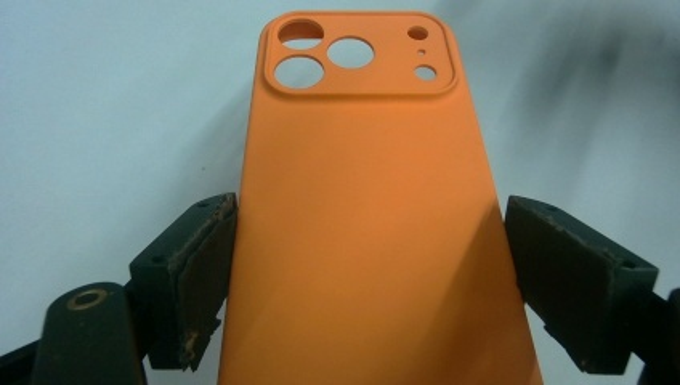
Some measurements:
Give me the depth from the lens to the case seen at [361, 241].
About 3.3 inches

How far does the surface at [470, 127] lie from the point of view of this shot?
About 3.9 inches

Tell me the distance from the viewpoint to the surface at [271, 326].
About 2.9 inches

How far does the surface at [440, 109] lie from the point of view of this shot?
About 4.0 inches

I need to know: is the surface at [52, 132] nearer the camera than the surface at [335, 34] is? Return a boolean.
False

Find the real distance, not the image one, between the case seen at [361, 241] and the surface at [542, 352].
About 4.9 inches

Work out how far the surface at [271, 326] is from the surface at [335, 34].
About 3.7 inches

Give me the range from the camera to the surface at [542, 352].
About 6.0 inches

